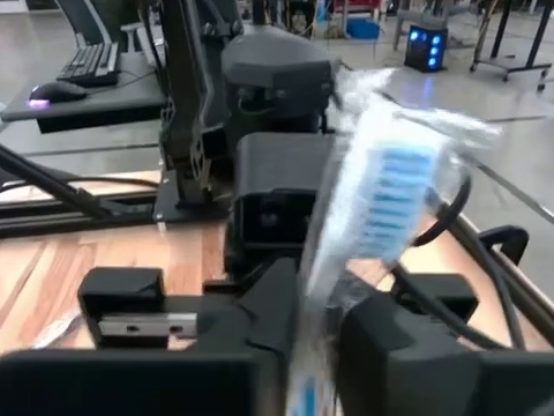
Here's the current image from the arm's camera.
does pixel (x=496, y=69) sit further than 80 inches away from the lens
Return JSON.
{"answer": true}

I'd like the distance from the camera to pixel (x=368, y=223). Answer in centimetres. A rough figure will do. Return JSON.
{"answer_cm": 8}

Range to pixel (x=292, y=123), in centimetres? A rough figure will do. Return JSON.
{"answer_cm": 21}

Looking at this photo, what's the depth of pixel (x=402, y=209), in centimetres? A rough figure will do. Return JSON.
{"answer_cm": 7}

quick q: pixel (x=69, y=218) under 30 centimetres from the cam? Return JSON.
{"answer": false}

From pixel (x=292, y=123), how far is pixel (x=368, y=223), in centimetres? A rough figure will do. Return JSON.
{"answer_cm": 14}

